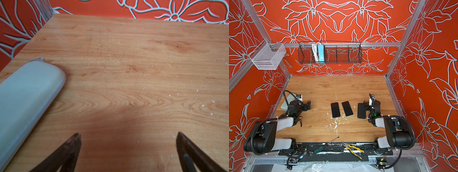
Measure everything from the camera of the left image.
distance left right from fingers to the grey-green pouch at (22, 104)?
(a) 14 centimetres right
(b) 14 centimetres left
b
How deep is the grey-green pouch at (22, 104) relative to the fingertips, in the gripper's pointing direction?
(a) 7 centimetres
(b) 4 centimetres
b
